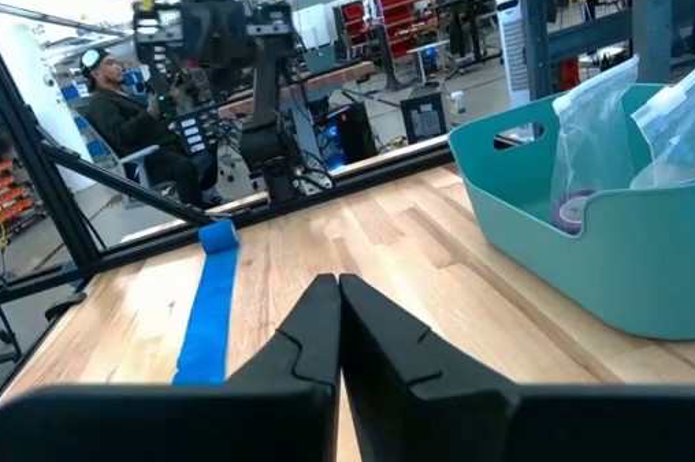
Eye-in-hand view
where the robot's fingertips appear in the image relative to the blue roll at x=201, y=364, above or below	above
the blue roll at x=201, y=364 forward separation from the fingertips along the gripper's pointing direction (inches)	10.1
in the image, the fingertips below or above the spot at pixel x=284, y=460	above
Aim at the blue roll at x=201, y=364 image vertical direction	down
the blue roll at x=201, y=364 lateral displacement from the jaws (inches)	4.0 to the left
